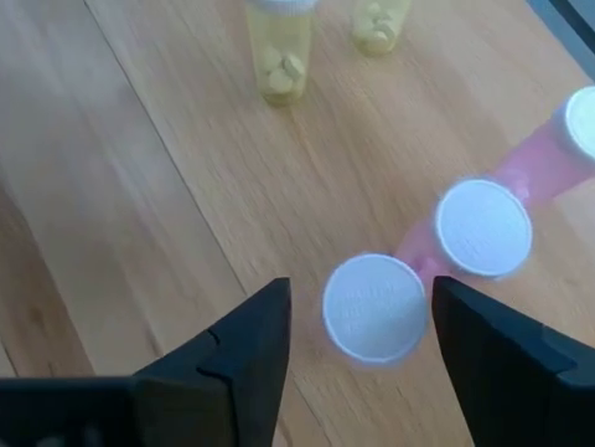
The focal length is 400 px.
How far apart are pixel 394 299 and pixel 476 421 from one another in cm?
3.2

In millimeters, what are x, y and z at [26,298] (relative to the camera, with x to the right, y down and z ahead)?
(-189, 53, 296)

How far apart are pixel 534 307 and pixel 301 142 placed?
11.9 centimetres

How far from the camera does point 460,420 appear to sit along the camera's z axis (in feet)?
0.474

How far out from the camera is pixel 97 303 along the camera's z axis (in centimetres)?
29.6

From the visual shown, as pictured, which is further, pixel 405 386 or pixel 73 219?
pixel 73 219

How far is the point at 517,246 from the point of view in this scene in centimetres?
10.0

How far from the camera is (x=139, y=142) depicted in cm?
33.1

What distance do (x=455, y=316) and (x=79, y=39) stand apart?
38.8 centimetres

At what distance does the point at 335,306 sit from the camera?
9.9 cm

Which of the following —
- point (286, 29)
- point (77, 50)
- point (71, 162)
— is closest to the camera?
point (286, 29)

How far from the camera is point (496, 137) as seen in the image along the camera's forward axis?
0.177 m

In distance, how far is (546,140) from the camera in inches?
4.77

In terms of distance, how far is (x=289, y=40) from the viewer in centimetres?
15.1

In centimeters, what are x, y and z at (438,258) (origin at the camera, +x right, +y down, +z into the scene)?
(3.7, 0.9, 10.4)

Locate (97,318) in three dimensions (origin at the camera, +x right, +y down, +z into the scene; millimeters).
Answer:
(-140, 67, 293)

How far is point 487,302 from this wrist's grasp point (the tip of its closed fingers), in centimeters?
3.2

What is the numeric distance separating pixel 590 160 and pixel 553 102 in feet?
0.297

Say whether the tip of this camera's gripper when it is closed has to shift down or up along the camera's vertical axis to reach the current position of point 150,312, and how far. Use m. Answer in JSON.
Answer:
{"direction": "down", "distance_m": 0.044}

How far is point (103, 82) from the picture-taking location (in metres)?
0.344

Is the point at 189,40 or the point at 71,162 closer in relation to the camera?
the point at 189,40

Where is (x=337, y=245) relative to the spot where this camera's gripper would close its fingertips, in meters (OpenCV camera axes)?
(-0.003, -0.010, 0.054)

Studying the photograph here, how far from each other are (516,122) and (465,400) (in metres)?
0.144

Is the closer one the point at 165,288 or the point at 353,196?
the point at 353,196

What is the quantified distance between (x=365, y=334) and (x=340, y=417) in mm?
65

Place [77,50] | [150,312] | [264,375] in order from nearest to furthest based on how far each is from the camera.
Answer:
[264,375] → [150,312] → [77,50]

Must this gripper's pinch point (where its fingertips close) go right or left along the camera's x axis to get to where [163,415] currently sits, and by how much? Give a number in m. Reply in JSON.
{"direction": "left", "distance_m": 0.033}
